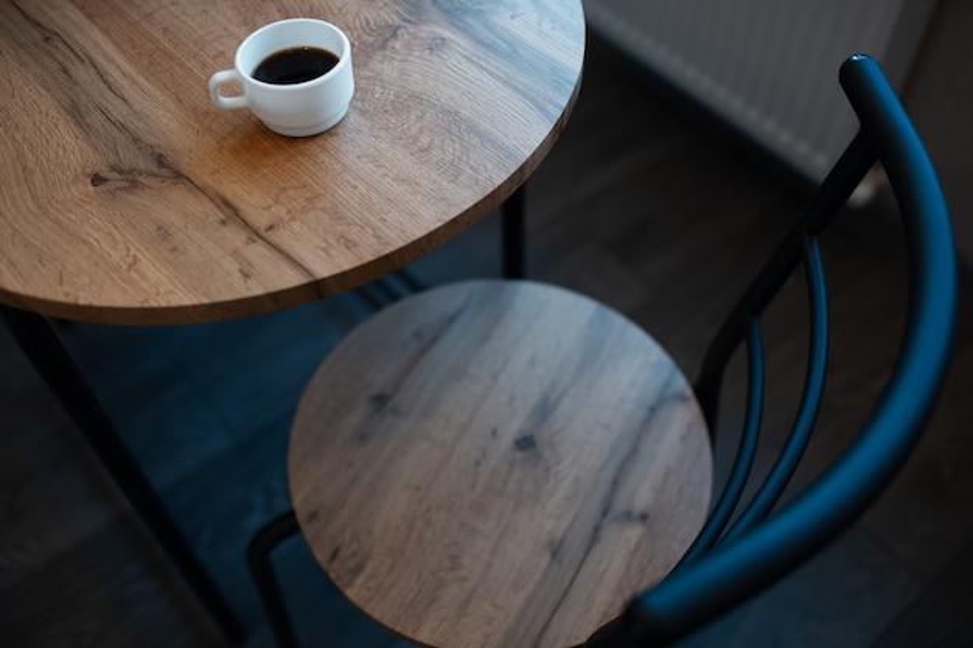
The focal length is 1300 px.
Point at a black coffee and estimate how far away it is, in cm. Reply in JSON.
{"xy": [296, 66], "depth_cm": 94.8}
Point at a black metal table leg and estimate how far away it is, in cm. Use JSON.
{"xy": [515, 235], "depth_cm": 132.0}
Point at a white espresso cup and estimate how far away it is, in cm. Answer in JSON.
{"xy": [291, 76], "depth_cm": 94.4}
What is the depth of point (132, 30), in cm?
101.7
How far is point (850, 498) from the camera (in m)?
0.685
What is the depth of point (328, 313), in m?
1.587
